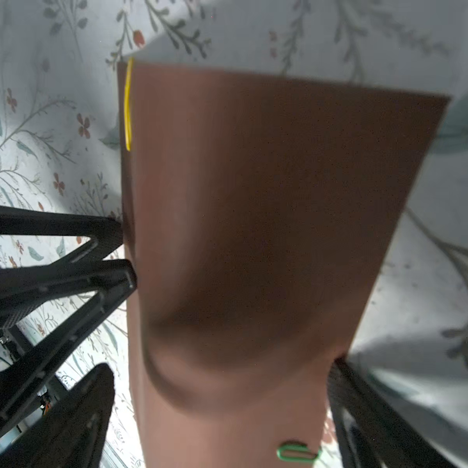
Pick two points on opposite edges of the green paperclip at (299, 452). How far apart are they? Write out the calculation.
Real size ≈ 1.8 cm
Edges: (276, 451), (320, 454)
Size in the image = √((320 − 276)² + (454 − 451)²) = 44 px
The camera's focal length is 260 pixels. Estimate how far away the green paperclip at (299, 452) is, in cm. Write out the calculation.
Distance from the camera = focal length × real size ÷ size in the image = 260 × 1.8 ÷ 44 = 10.6 cm
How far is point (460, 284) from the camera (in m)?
0.065
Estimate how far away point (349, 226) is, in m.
0.074
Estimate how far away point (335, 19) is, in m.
0.064
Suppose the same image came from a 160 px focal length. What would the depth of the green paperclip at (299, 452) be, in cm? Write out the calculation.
Distance from the camera = focal length × real size ÷ size in the image = 160 × 1.8 ÷ 44 = 6.5 cm
